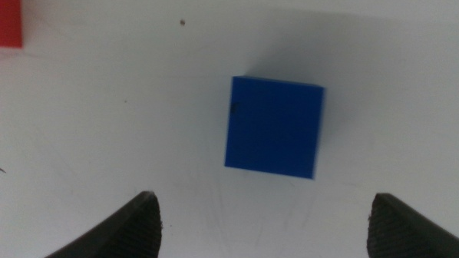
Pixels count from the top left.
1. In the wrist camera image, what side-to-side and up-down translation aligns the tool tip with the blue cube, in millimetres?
right 10, up 18
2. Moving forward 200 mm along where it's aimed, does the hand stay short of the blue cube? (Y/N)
N
